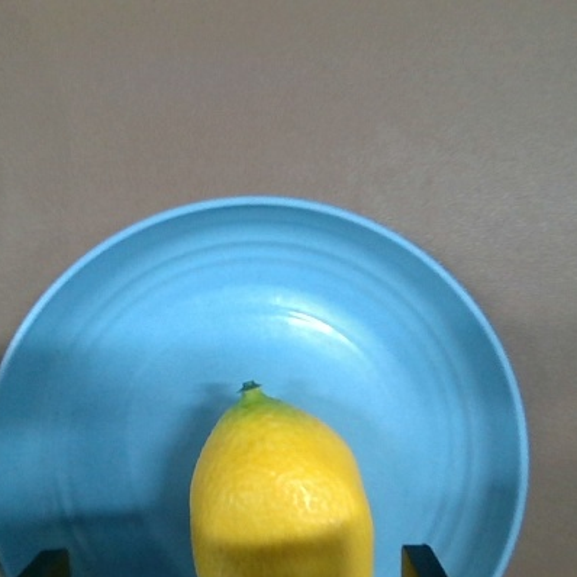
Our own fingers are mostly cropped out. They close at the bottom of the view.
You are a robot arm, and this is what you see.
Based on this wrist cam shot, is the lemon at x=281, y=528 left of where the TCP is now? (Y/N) N.
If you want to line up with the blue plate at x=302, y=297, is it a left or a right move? Right.
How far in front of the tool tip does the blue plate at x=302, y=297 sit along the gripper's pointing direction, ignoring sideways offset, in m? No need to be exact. Roughly 0.06 m.
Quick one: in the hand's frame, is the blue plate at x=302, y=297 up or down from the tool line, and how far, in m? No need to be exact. 0.07 m up.
